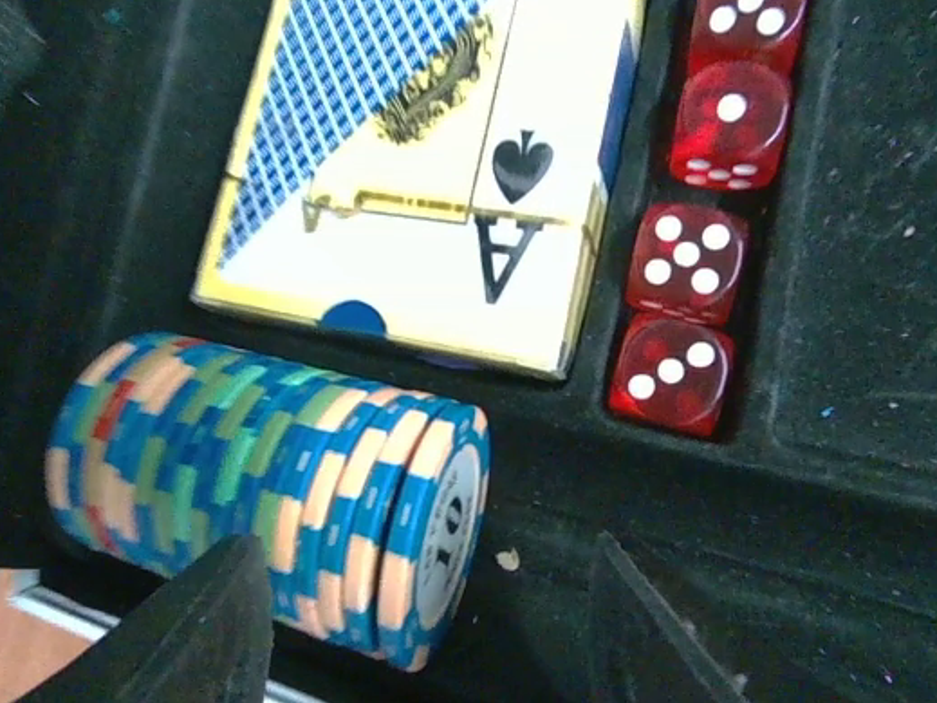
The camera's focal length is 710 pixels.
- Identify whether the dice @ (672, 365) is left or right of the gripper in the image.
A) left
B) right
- B
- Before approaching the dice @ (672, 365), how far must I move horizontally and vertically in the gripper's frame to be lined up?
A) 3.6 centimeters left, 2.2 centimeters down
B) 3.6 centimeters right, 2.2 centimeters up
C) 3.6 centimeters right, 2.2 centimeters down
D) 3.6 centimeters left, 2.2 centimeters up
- B
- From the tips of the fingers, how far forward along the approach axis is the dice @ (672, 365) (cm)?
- 2.1 centimeters
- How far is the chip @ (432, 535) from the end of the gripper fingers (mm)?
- 6 millimeters
